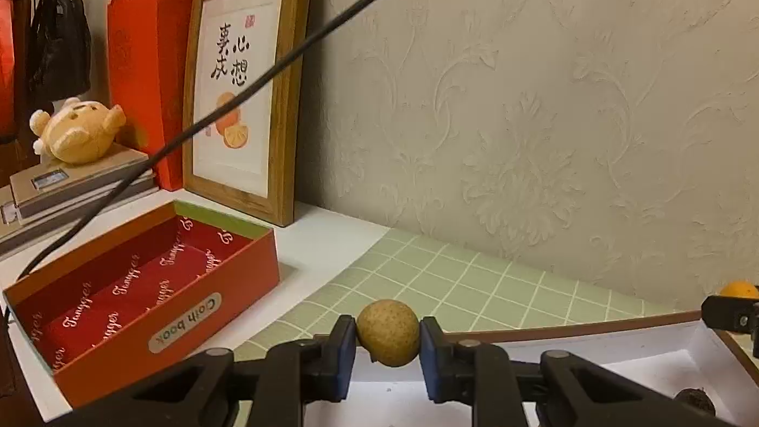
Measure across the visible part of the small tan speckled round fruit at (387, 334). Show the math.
Actual size ≈ 2.5 cm
Edge pixels: (387, 299), (387, 366)
Size in pixels = 366 - 299 = 67 px
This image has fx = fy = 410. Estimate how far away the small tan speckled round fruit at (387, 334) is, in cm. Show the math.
Depth = focal length * actual size / size in pixels = 410 * 2.5 / 67 = 15.3 cm
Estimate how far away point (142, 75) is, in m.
0.557
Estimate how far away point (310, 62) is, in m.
0.498
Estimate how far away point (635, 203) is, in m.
0.357
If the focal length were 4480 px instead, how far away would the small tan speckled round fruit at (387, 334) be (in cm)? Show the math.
Depth = focal length * actual size / size in pixels = 4480 * 2.5 / 67 = 167.2 cm
